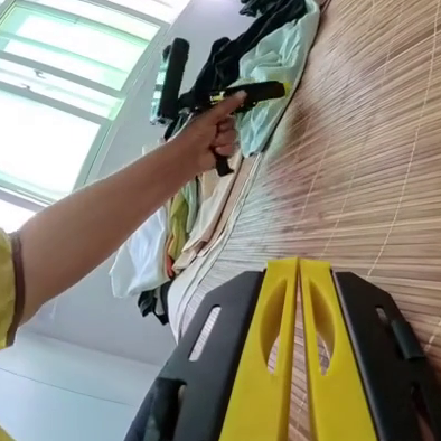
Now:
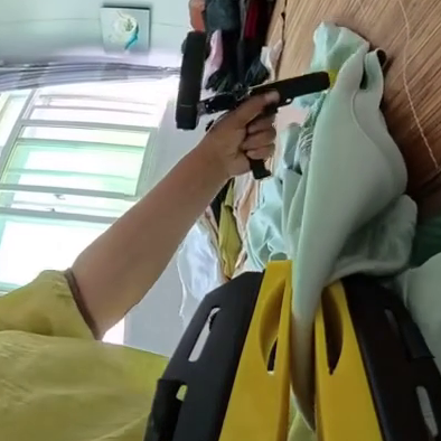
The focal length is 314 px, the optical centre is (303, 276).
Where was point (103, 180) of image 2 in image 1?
[92, 67]
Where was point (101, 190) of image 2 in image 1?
[86, 78]
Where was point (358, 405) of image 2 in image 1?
moved
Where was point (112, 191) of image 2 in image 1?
[97, 82]
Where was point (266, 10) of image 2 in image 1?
out of view
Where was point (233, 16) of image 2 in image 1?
out of view
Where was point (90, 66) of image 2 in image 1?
out of view
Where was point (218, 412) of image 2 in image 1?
on the gripper
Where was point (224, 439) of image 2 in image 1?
on the gripper
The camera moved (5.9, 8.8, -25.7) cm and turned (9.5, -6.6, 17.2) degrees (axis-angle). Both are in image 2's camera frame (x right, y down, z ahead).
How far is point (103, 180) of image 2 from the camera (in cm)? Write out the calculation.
Same point in image 1: (92, 67)
Lens distortion: too large to triangulate
Depth ~ 238.2 cm
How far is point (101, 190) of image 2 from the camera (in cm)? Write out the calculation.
Same point in image 1: (86, 78)
Lens distortion: too large to triangulate
Depth ~ 235.5 cm
